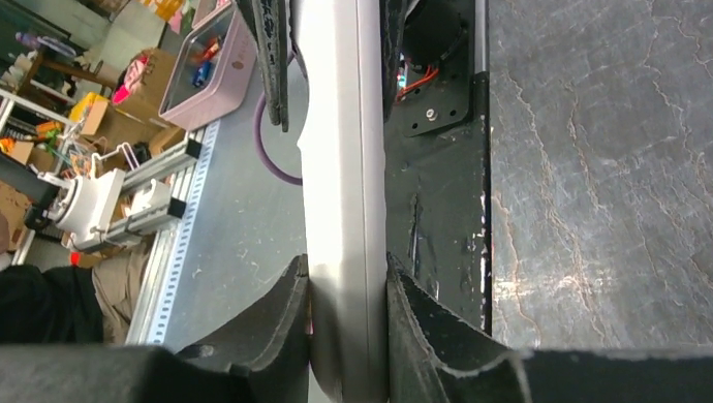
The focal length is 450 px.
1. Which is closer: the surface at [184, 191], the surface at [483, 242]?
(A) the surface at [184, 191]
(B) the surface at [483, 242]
(B)
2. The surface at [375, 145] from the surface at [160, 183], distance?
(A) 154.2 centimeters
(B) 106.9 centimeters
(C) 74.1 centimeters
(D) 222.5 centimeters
(C)
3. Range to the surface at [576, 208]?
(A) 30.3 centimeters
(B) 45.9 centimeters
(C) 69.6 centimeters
(A)
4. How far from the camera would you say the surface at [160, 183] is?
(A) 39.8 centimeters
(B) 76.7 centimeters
(B)
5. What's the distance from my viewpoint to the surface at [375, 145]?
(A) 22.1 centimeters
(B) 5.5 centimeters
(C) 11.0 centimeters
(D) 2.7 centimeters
(C)
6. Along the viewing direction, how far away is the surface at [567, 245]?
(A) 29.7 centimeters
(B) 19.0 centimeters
(A)
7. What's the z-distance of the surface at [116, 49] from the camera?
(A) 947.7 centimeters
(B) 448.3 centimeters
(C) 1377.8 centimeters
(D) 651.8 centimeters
(B)
